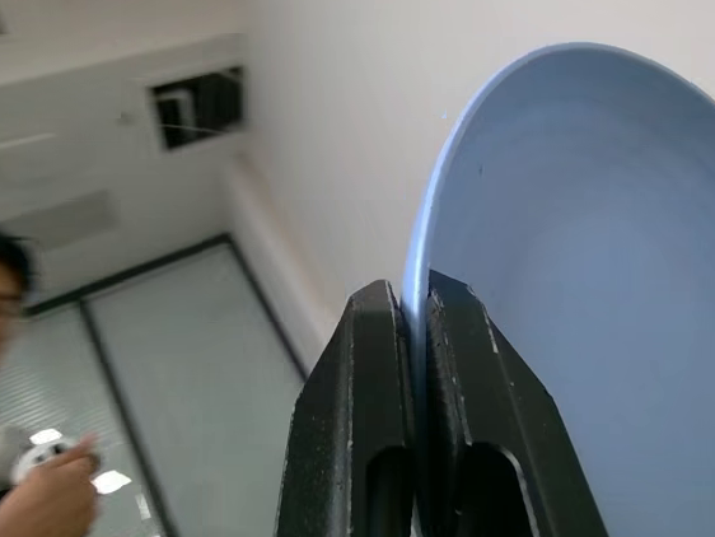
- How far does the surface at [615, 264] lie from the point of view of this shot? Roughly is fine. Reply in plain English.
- About 0.15 m.
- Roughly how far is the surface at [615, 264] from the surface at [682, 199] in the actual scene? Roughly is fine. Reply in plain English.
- They're about 0.04 m apart.
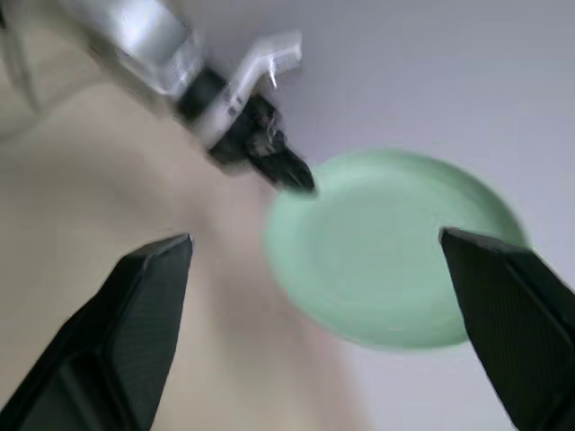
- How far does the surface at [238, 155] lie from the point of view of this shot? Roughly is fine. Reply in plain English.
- About 0.31 m.
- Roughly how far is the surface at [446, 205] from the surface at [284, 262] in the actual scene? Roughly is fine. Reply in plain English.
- They're about 0.15 m apart.
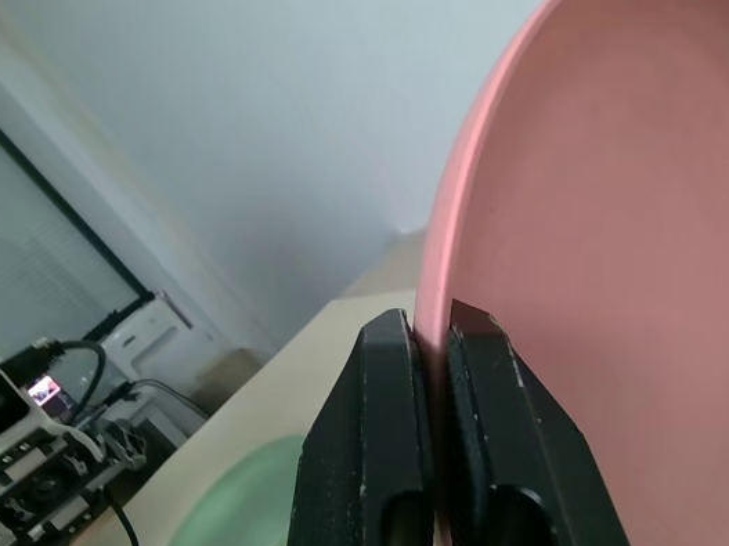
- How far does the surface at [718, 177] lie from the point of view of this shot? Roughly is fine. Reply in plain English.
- About 0.16 m.
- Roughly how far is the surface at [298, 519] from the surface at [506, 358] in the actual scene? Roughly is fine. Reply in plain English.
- They're about 0.03 m apart.
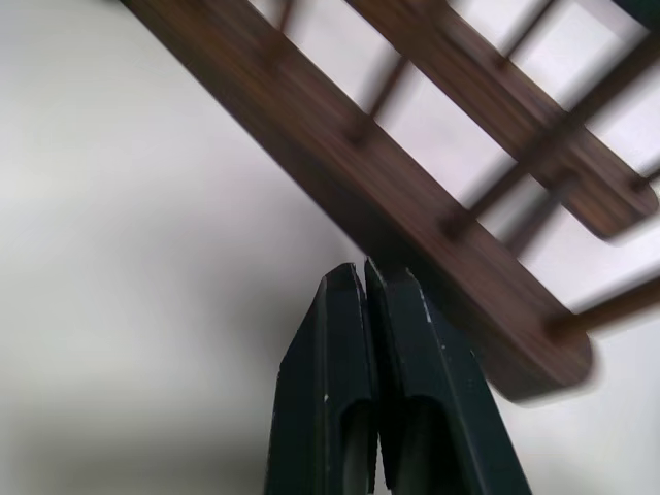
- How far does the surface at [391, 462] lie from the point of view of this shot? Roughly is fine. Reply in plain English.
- About 0.07 m.
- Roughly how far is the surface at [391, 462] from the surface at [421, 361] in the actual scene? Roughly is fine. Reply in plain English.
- They're about 0.02 m apart.
